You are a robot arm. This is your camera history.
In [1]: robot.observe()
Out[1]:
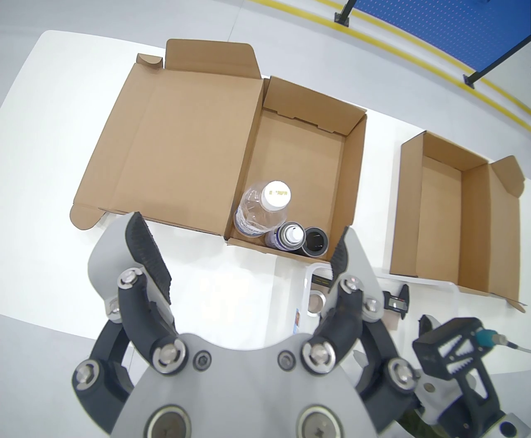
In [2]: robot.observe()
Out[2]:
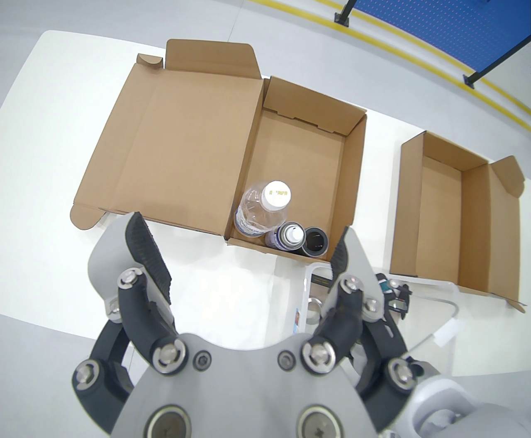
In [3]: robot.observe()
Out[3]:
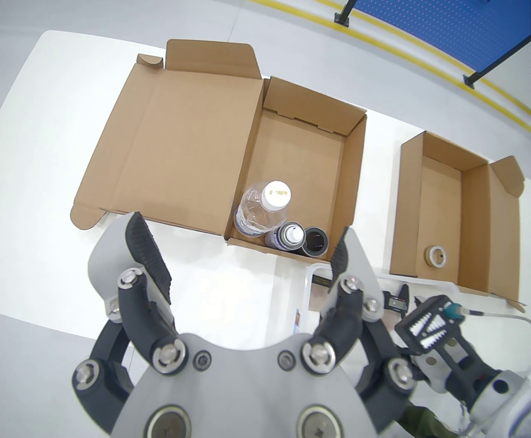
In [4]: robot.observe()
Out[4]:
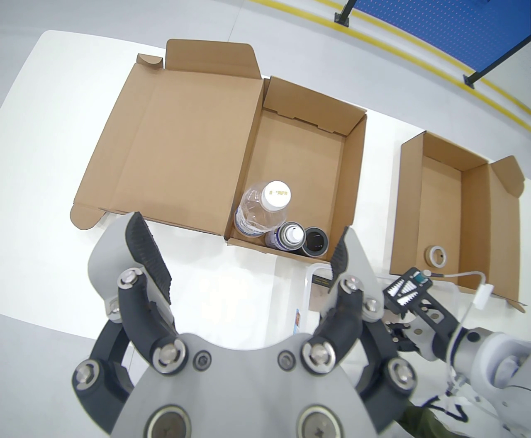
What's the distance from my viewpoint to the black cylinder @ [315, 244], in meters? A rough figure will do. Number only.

0.3

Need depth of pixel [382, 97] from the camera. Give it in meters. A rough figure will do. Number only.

1.5

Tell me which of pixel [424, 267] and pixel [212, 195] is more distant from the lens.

pixel [424, 267]

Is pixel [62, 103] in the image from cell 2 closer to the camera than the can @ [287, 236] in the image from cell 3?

no

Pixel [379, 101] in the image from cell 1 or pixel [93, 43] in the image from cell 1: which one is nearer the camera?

pixel [93, 43] in the image from cell 1

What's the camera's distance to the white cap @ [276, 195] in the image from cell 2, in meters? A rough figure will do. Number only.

0.2

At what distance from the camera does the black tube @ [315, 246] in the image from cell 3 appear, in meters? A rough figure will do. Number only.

0.3

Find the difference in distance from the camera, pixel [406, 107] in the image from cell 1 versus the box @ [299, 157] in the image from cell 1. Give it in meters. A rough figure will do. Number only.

1.1

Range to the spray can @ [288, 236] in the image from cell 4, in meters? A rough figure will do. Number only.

0.3

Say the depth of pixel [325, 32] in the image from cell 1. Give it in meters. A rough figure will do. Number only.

1.6

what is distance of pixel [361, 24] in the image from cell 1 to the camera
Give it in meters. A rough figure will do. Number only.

1.6

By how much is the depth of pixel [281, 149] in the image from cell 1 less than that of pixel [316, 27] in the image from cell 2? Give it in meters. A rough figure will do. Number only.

1.1

